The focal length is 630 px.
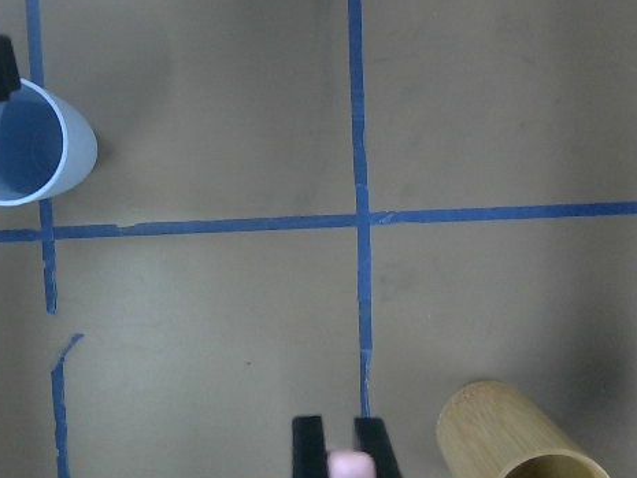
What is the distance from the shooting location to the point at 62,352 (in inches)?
19.57

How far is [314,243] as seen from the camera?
493mm

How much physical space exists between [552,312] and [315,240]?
0.194 m

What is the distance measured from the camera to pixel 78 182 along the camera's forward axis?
1.457ft

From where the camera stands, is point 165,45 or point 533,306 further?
point 533,306

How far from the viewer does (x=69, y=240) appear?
1.601 feet

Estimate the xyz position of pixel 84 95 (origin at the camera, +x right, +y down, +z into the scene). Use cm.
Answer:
(-17.9, -11.0, 47.6)

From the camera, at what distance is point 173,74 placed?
0.475m

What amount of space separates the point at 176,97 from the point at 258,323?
0.611ft

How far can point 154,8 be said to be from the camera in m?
0.469

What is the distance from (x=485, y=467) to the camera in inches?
15.88

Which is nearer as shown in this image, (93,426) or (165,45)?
(165,45)

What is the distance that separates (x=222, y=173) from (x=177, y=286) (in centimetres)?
9.6

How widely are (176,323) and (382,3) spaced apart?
29.3 cm

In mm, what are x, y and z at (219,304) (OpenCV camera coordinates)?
(-78, 52, 496)

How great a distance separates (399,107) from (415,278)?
133 millimetres

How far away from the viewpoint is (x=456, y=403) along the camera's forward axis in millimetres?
494

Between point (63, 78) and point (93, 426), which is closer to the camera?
point (63, 78)

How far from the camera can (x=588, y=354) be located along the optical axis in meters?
0.509

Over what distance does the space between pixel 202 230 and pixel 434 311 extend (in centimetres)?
19.3

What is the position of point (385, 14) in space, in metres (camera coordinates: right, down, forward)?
(0.050, -0.169, 0.474)
